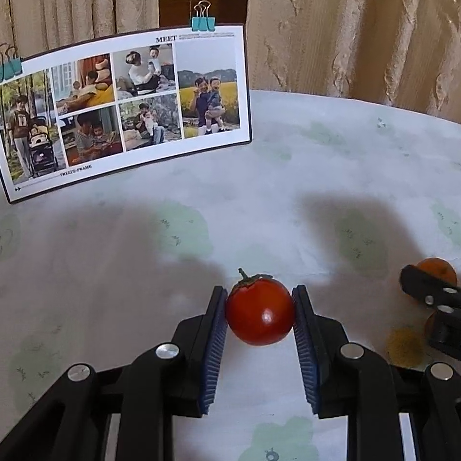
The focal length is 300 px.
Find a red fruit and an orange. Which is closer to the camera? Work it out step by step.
Red fruit: at (258, 306), depth ≈ 10.4 cm
Orange: at (436, 267), depth ≈ 19.5 cm
Compare the depths: 10.4 < 19.5
Closer to the camera: red fruit
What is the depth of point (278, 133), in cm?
37.2
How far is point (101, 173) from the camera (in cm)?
28.3
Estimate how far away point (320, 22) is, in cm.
50.6
